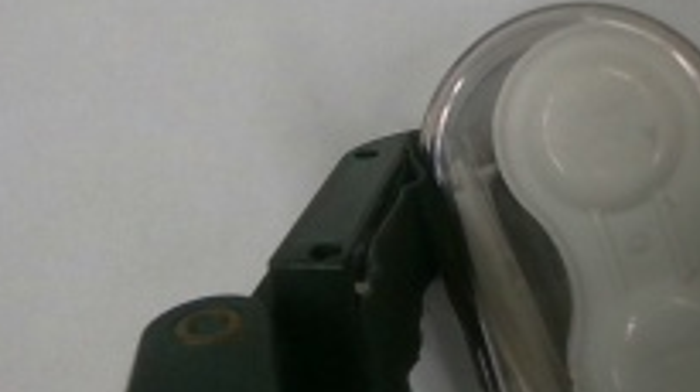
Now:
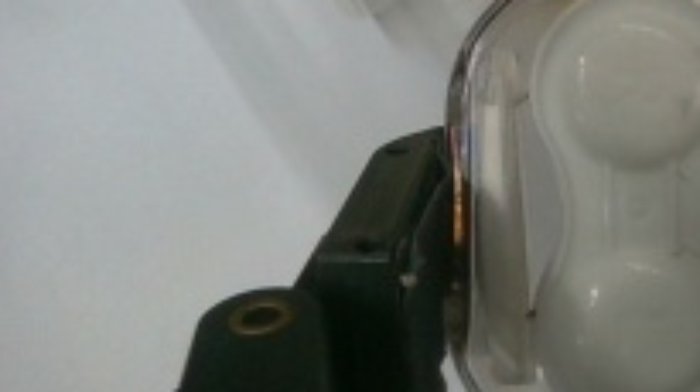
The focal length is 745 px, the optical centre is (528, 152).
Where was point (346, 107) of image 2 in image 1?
out of view
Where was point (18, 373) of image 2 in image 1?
out of view
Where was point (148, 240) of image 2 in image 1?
out of view
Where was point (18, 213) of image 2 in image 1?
out of view
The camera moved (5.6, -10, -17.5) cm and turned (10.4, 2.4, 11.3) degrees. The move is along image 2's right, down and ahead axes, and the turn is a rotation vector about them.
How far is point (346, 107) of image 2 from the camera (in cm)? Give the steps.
In image 1: out of view, so can't triangulate
Depth ≈ 31.3 cm
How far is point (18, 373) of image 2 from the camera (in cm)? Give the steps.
In image 1: out of view, so can't triangulate
Depth ≈ 28.6 cm
